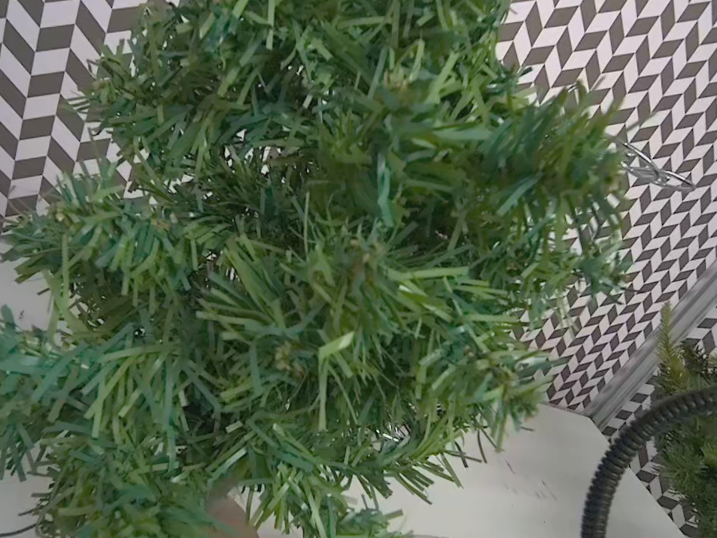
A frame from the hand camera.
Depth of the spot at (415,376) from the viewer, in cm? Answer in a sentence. From the lens, the spot at (415,376) is about 15.7 cm away.
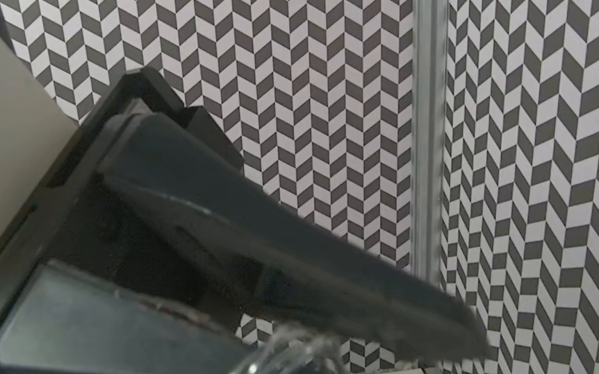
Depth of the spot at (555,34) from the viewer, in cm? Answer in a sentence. From the lens, the spot at (555,34) is about 50.4 cm away.
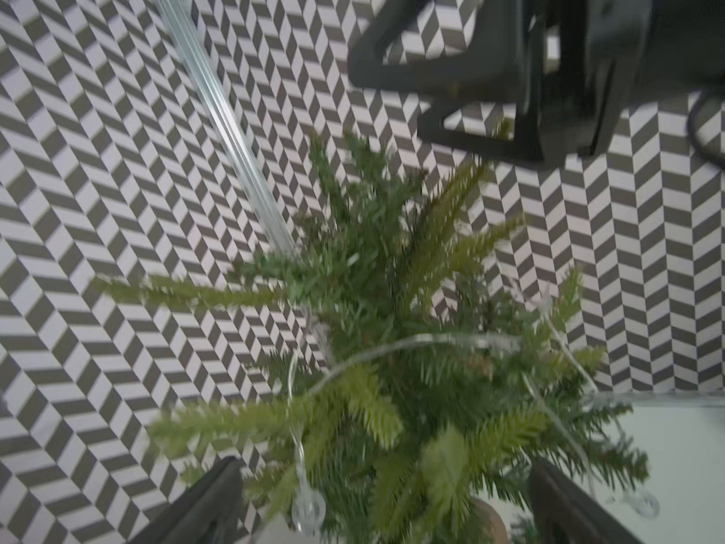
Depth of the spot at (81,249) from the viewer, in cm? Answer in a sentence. From the lens, the spot at (81,249) is about 34.9 cm away.
